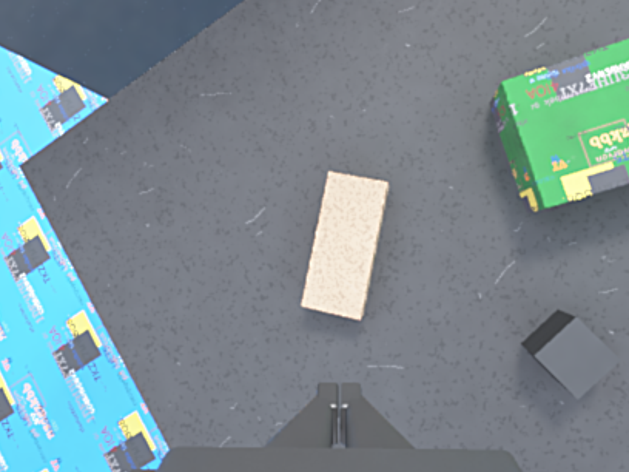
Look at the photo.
The cube at x=571, y=352 lies at a distance from the box at x=346, y=246 of about 0.191 m.
The spot at x=193, y=31 lies at roughly 0.781 m from the camera.
The camera is separated from the cube at x=571, y=352 by 0.332 m.
Of the box at x=346, y=246 and the spot at x=53, y=212, the one with the larger depth is the spot at x=53, y=212.
The estimated depth of the spot at x=236, y=432 from the camera is 0.430 m.
Relative to the camera, the spot at x=289, y=127 sits at a depth of 0.427 m.
The actual distance between the spot at x=193, y=31 and the spot at x=289, y=127 is close to 0.473 m.
Looking through the camera, the spot at x=497, y=296 is about 0.385 m away.
